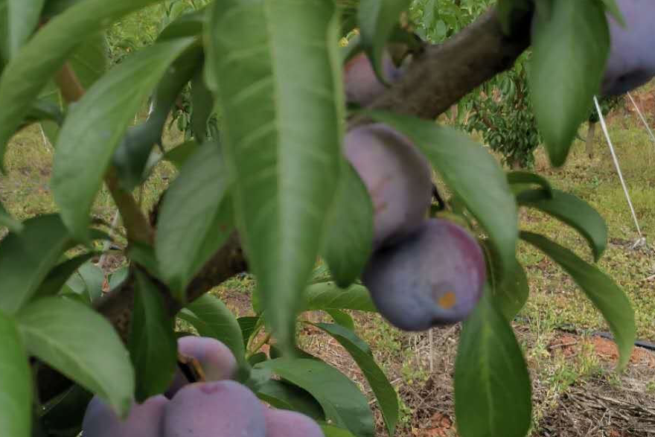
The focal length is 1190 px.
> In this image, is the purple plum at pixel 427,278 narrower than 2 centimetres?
no
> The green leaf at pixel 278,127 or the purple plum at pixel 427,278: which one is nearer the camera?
the green leaf
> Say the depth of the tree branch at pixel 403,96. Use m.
about 0.437 metres
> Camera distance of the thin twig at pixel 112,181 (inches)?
about 17.9 inches
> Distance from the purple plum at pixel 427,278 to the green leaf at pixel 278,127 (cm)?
about 13.6 centimetres
